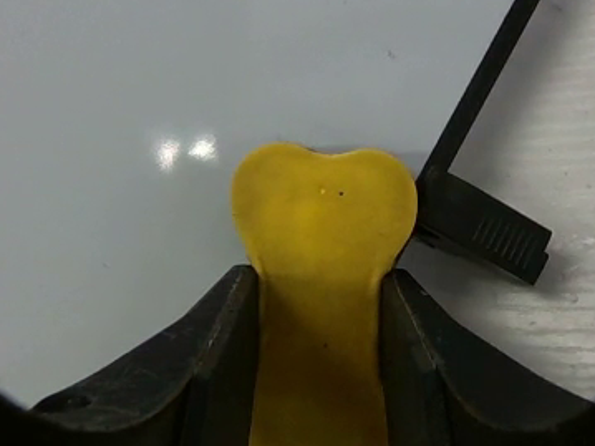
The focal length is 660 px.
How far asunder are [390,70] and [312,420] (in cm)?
8.0

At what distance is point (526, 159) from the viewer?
168 millimetres

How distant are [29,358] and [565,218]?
0.137 m

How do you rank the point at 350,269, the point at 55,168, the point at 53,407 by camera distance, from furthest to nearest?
the point at 55,168 → the point at 350,269 → the point at 53,407

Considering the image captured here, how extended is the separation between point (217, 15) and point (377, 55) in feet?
0.124

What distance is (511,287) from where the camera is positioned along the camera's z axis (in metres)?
0.161

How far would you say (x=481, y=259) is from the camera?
0.502 feet

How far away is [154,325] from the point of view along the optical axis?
0.161 m

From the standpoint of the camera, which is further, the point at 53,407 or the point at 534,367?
the point at 534,367

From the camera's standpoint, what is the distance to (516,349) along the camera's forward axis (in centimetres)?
15.7

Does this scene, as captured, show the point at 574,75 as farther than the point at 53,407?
Yes

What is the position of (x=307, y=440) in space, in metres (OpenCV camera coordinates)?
(0.002, 0.045, 0.139)

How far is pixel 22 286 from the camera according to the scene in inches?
6.36

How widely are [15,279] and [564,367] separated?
0.434ft

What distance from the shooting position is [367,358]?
5.36 inches

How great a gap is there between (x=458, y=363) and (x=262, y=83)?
8.7 centimetres

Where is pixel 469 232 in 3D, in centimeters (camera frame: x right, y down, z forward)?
(4.0, 0.2, 14.9)

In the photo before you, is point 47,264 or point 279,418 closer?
point 279,418

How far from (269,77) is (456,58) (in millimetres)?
44

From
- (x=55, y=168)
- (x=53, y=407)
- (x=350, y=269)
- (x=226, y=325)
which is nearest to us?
(x=53, y=407)

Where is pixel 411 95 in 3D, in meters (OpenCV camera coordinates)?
(0.027, -0.030, 0.151)

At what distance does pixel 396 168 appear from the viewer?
13.3 centimetres

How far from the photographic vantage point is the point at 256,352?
119mm
